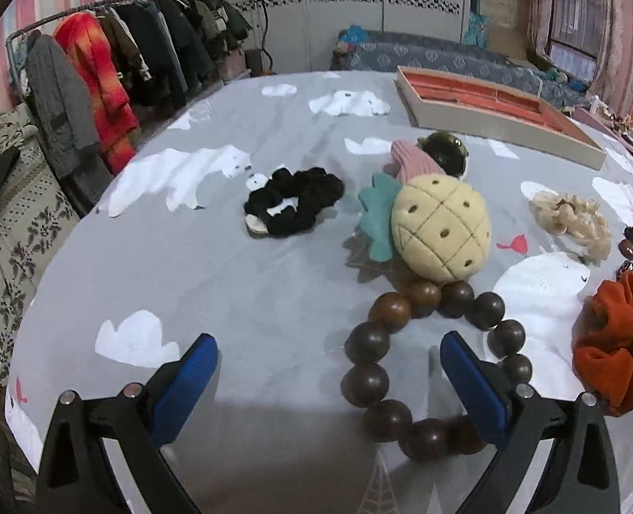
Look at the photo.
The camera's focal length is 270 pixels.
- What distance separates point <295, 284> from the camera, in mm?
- Roughly 150 millimeters.
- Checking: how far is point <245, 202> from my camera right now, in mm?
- Roughly 199 millimeters from the viewpoint.
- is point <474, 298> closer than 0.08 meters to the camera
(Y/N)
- N
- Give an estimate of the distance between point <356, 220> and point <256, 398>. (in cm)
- About 12.5 centimeters.
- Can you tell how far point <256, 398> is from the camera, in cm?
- Close to 11.1 centimeters.
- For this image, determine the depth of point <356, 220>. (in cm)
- I'd estimate 17.8 centimeters.
